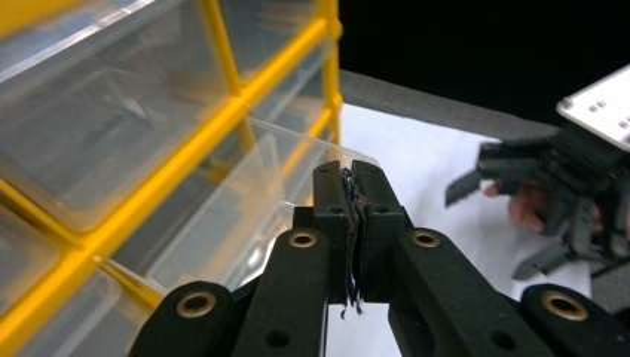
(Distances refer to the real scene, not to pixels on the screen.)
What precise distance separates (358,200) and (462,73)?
1358mm

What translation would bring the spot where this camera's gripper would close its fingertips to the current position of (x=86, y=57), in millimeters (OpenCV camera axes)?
(-96, -53, 8)

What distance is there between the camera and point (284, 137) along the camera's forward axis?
21.6cm

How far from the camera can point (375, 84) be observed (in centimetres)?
151.9

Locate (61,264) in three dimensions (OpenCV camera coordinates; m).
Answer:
(-0.110, 0.037, 0.138)

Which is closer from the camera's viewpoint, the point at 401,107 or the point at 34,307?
the point at 34,307

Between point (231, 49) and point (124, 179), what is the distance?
94 mm

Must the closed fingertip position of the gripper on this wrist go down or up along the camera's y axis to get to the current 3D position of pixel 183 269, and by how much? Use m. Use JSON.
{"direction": "down", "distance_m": 0.044}

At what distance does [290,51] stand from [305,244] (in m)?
0.207

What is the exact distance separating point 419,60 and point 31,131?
1.364 metres

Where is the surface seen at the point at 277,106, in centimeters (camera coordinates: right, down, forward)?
(-2.8, -5.3, 23.7)

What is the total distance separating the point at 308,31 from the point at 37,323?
0.804 feet

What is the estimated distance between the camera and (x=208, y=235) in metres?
0.192

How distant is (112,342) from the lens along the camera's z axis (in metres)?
0.177

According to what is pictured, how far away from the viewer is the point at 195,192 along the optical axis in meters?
0.218

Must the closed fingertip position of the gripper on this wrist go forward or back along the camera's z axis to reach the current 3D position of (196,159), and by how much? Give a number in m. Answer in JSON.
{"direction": "forward", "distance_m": 0.072}

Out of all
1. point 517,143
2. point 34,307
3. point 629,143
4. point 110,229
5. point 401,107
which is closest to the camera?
point 34,307

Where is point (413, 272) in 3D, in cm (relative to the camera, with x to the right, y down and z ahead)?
(2.0, 1.9, 6.4)

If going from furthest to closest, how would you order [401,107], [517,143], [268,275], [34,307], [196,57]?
1. [401,107]
2. [517,143]
3. [196,57]
4. [34,307]
5. [268,275]

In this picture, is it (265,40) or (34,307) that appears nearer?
(34,307)

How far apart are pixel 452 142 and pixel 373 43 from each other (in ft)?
3.296

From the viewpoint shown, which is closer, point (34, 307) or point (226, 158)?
point (34, 307)

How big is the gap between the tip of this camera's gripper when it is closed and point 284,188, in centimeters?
16.7

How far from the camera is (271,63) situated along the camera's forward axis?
23.2cm

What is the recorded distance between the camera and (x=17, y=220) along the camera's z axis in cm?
12.1

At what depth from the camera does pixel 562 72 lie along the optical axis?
108.9 centimetres

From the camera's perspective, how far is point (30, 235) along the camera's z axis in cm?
12.7
